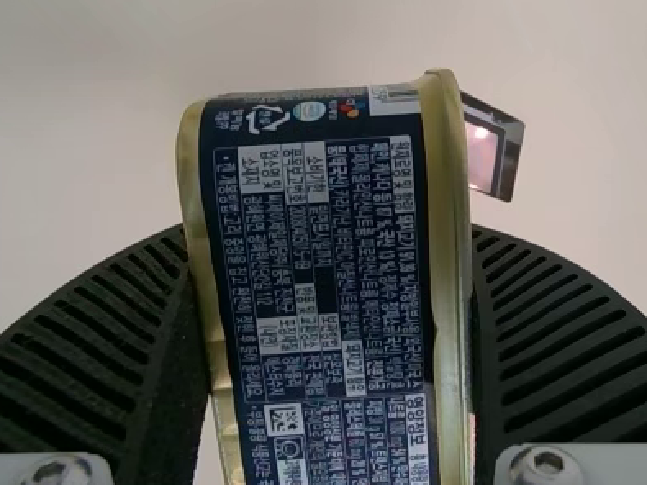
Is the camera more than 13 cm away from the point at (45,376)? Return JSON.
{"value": false}

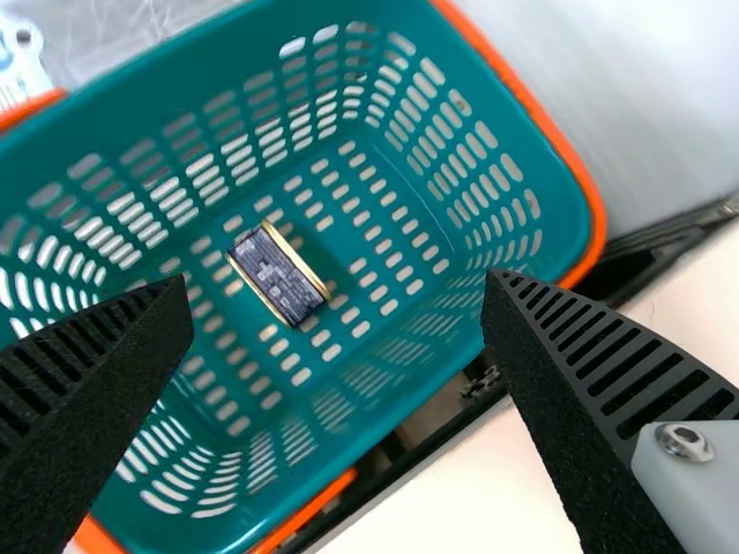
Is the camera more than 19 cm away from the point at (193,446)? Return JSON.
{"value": true}

